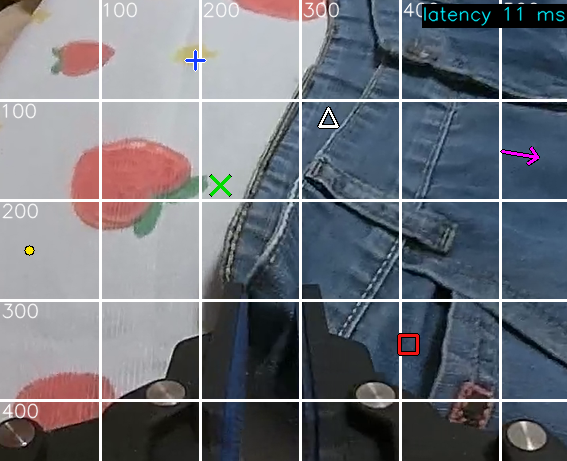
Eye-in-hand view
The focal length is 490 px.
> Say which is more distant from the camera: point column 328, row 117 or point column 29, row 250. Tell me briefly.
Point column 328, row 117, I'd say.
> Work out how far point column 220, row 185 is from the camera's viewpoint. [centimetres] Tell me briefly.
That's 19.0 centimetres.
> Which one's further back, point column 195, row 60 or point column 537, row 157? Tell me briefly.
Point column 195, row 60, by depth.
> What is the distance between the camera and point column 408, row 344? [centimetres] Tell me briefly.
The camera is 13.3 centimetres from point column 408, row 344.
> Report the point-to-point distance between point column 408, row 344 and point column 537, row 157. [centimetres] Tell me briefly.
12.6 centimetres
